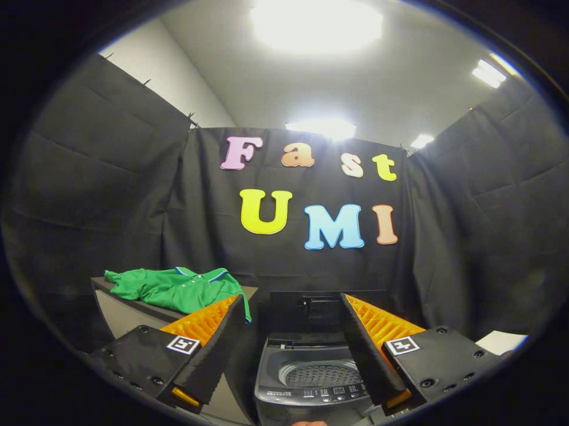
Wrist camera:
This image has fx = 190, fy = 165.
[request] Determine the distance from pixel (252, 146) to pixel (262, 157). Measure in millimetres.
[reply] 127 millimetres.
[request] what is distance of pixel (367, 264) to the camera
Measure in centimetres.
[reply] 103.9 centimetres.
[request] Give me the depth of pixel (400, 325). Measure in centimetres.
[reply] 7.5 centimetres.
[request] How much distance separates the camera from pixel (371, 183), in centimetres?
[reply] 120.3 centimetres.
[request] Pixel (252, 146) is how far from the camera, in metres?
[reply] 1.233 metres.
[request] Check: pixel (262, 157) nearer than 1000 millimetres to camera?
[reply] No.
